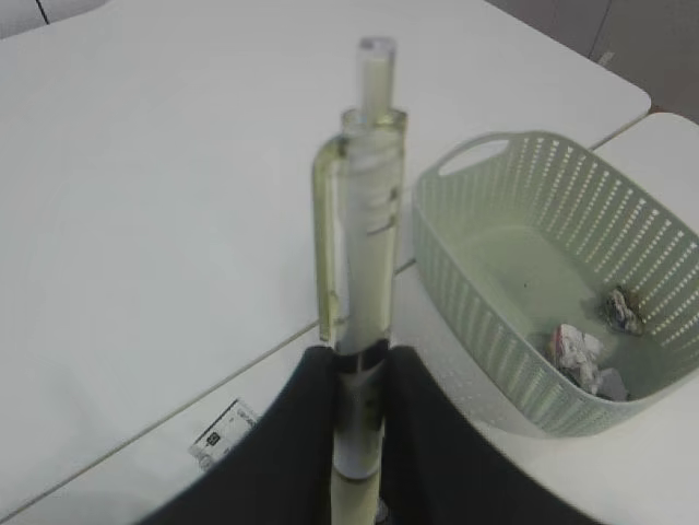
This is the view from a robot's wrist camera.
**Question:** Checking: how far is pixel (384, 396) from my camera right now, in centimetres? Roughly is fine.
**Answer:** 12

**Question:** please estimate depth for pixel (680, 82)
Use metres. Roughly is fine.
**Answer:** 1.44

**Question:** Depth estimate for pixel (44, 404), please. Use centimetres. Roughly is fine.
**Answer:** 38

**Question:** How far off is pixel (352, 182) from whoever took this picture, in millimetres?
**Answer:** 86

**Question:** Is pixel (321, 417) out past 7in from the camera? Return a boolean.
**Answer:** False

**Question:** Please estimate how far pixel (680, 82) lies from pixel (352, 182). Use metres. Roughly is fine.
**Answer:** 1.66

